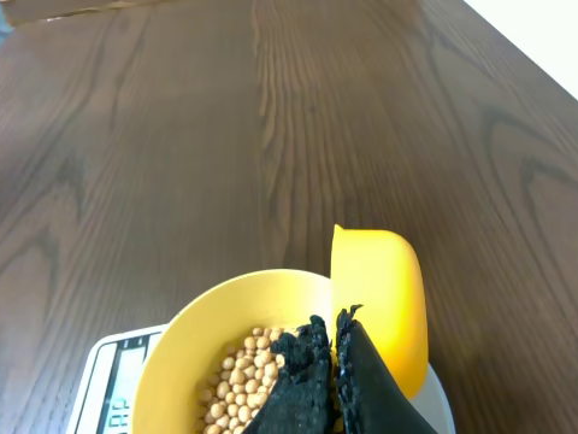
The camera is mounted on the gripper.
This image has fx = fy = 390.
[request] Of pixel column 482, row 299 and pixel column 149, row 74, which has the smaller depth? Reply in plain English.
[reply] Pixel column 482, row 299 is in front.
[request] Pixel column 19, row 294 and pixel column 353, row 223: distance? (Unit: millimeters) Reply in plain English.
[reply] Approximately 283mm.
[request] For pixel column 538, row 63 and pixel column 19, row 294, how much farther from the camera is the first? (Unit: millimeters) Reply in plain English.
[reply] Close to 124mm.
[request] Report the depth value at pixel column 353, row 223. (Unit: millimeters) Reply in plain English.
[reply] It's roughly 335mm from the lens.
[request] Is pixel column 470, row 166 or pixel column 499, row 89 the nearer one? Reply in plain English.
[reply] Should be pixel column 470, row 166.
